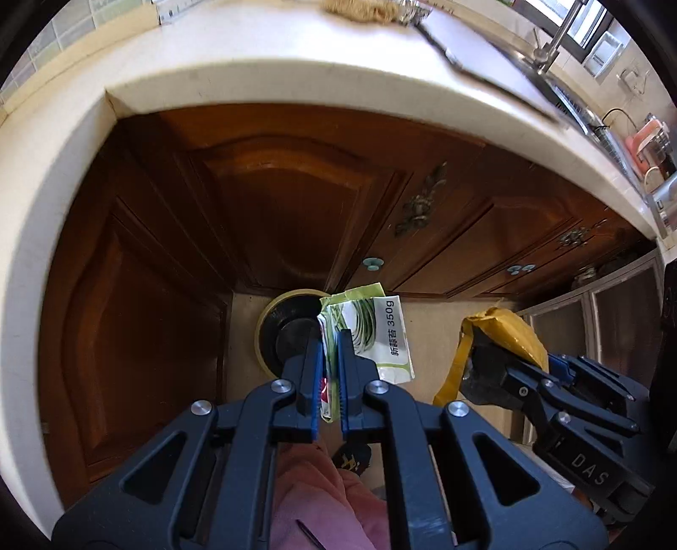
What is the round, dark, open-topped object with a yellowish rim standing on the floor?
A bin or bucket
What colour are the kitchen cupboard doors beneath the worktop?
The cupboard doors are reddish brown.
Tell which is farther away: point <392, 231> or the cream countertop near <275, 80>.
Comparing point <392, 231> with the cream countertop near <275, 80>, the object at greater depth is point <392, 231>.
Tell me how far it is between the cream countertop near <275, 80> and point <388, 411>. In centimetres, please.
The distance from the cream countertop near <275, 80> to point <388, 411> is 22.4 cm.
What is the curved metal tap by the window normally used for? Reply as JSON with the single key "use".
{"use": "dispensing water into the sink"}
